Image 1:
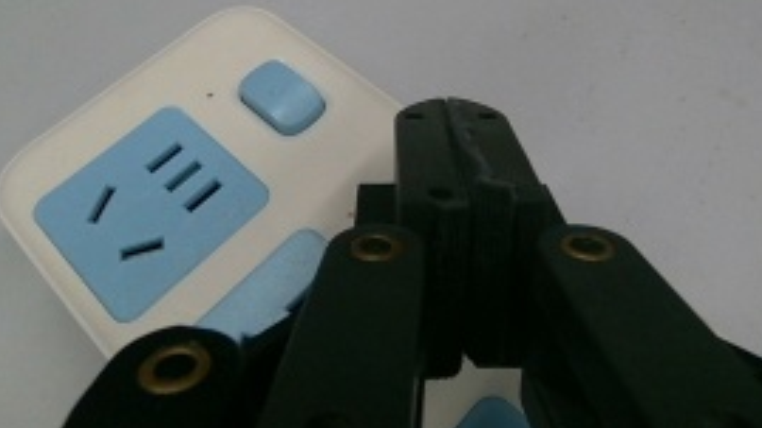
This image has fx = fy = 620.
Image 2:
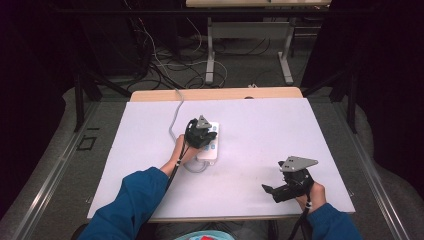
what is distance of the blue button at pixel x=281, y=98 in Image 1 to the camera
0.125m.
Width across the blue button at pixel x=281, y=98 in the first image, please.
0.012m.
